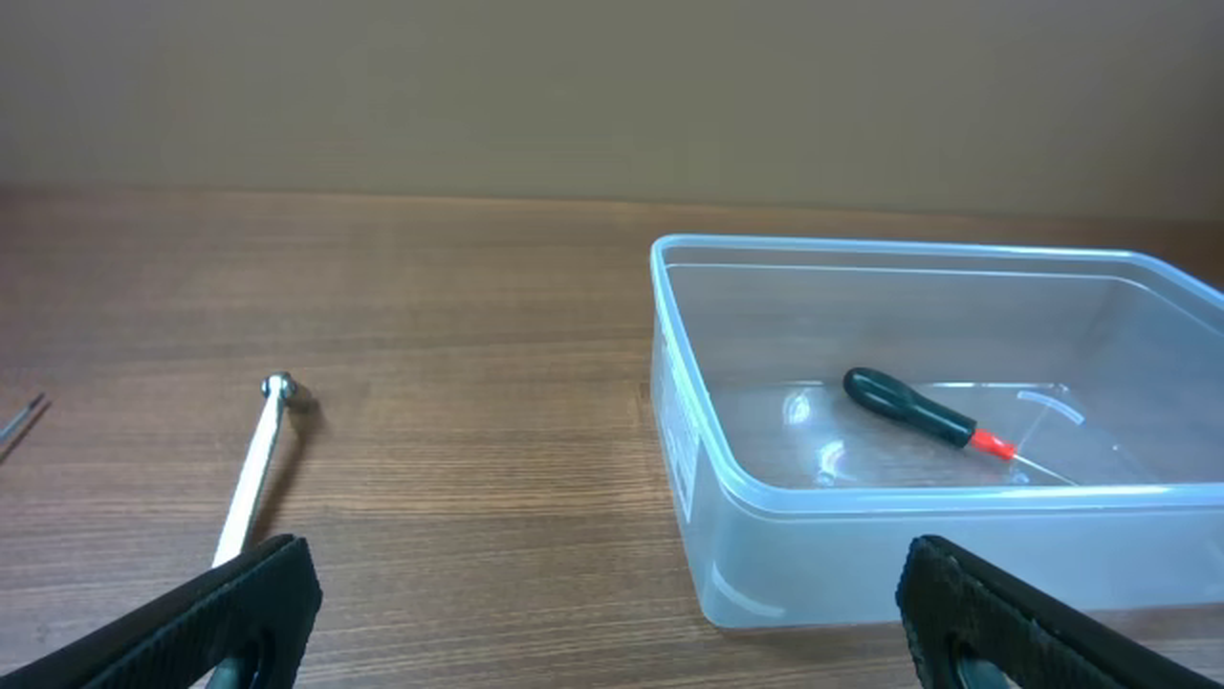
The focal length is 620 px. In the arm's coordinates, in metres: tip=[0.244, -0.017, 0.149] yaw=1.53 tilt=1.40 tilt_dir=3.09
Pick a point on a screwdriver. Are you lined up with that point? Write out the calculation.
Screwdriver: at (876, 391)
Going straight down, the gripper lands: below the image
Offset right in the image ≈ 0.170 m
Offset up in the image ≈ 0.229 m
Image right, in the arm's axes = (cos(yaw), sin(yaw)) = (cos(1.53), sin(1.53)) = (0.041, 0.999)
Image up, in the arm's axes = (-sin(yaw), cos(yaw)) = (-0.999, 0.041)
Move = offset right × image right + offset up × image up = 0.170 × (0.041, 0.999) + 0.229 × (-0.999, 0.041) = (-0.222, 0.179) m
New position = tip + move = (0.244, -0.017) + (-0.222, 0.179) = (0.022, 0.162) m
Length of the move = √((-0.222)² + 0.179²) = 0.285 m
Lined up (within 0.02 m)? 0.285 ≥ 0.02, so no
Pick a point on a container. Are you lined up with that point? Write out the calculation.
Container: at (1060, 341)
Going straight down, the gripper lands: below the image
Offset right in the image ≈ 0.295 m
Offset up in the image ≈ 0.265 m
Image right, in the arm's axes = (cos(yaw), sin(yaw)) = (cos(1.53), sin(1.53)) = (0.041, 0.999)
Image up, in the arm's axes = (-sin(yaw), cos(yaw)) = (-0.999, 0.041)
Move = offset right × image right + offset up × image up = 0.295 × (0.041, 0.999) + 0.265 × (-0.999, 0.041) = (-0.253, 0.306) m
New position = tip + move = (0.244, -0.017) + (-0.253, 0.306) = (-0.009, 0.289) m
Length of the move = √((-0.253)² + 0.306²) = 0.397 m
Lined up (within 0.02 m)? 0.397 ≥ 0.02, so no
